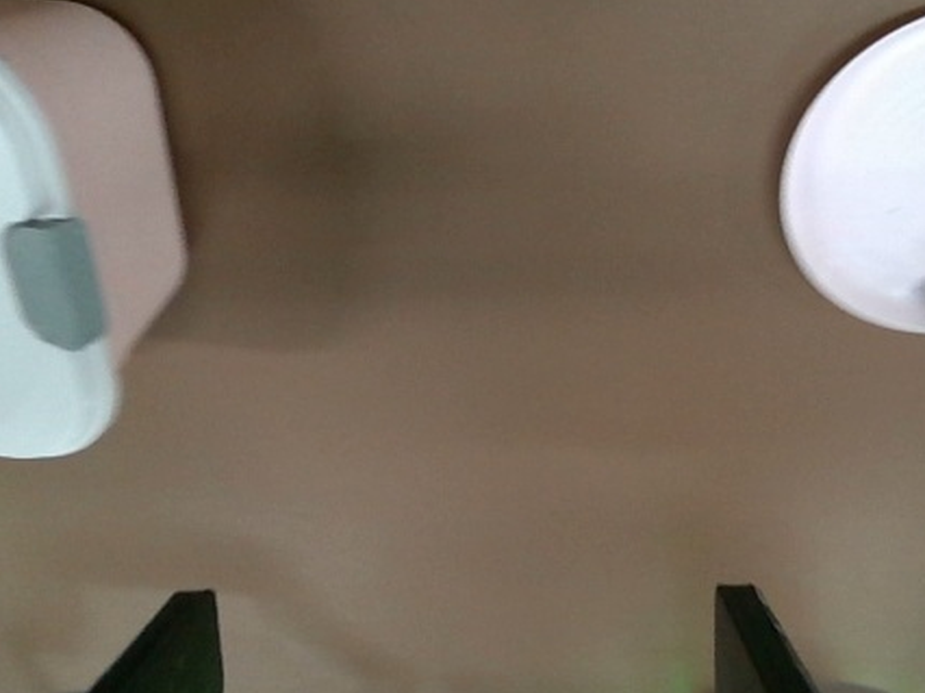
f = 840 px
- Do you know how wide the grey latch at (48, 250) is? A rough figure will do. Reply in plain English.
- I'd put it at 0.03 m.
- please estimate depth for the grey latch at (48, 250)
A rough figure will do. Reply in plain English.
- It's roughly 0.37 m from the lens.
